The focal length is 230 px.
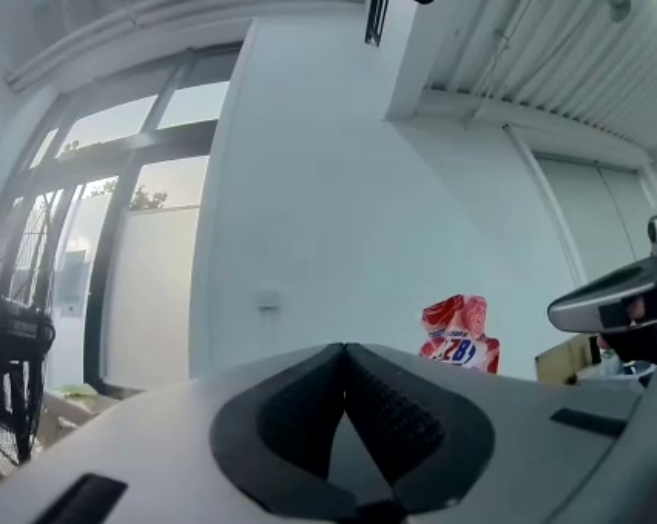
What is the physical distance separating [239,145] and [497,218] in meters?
1.77

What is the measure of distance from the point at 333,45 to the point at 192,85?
1.70 metres

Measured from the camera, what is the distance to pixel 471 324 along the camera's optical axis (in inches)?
16.08

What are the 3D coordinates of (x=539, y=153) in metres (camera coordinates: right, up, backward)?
(2.270, 1.109, -1.790)

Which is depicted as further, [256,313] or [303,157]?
[303,157]

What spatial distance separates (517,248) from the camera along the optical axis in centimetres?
124.9

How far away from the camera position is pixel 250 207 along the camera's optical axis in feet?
4.03

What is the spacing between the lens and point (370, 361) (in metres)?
0.10

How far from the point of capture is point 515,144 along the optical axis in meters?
1.55

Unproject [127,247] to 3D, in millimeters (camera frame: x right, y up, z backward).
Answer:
(-1546, 70, -1495)

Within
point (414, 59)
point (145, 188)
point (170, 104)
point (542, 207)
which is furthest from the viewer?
point (170, 104)

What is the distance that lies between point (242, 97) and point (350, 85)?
2.912 feet

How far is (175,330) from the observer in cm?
133.5

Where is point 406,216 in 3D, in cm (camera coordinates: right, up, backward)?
(44.0, 25.3, -125.4)

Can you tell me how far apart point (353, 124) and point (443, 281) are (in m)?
1.20

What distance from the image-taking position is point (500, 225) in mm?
1285

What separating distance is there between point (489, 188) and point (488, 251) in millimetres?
503

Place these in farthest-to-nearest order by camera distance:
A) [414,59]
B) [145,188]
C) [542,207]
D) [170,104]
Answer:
1. [170,104]
2. [145,188]
3. [542,207]
4. [414,59]

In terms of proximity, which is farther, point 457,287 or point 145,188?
point 145,188

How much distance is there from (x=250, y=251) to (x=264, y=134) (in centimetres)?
82.6

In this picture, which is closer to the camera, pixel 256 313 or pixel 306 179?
pixel 256 313

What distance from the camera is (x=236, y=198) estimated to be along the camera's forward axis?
124.2 cm

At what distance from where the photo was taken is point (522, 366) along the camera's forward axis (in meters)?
1.05
